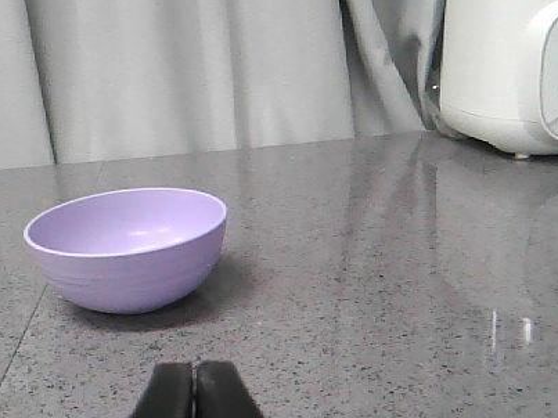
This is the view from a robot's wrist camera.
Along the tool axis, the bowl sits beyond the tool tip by 38 centimetres.
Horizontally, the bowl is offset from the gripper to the left.
